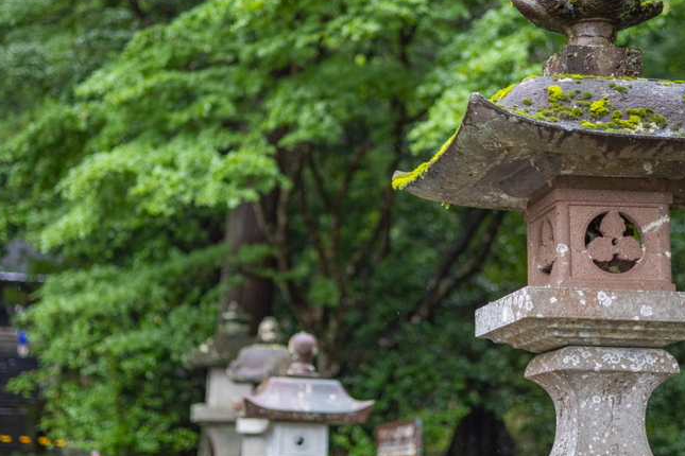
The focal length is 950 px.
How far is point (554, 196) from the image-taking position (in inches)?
170

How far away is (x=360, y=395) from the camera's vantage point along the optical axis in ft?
43.7

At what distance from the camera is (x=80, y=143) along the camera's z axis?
12178 mm

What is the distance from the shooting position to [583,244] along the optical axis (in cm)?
423

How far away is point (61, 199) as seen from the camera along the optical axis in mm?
13689

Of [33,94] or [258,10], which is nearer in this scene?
[258,10]

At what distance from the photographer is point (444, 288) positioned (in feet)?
44.7

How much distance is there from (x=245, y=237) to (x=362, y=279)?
198 centimetres

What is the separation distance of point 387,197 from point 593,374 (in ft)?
27.8

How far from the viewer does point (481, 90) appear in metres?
8.57

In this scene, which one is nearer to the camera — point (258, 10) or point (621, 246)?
point (621, 246)

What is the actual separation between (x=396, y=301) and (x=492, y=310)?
9.93 metres

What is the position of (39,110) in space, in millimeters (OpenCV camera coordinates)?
(-3892, -1509, 12259)

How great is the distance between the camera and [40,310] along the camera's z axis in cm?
1206

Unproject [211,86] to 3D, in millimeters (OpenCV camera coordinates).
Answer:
(-1456, -1581, 10619)

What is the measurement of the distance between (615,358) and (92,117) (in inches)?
332

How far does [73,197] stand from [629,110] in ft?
24.4

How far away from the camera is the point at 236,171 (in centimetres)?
978

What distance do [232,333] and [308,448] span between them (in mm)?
3833

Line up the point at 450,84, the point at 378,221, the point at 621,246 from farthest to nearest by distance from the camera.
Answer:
the point at 378,221
the point at 450,84
the point at 621,246

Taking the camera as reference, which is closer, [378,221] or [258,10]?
[258,10]

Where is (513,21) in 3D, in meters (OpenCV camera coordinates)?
(1.66, -2.01, 9.24)

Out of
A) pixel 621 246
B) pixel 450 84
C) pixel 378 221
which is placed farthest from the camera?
pixel 378 221
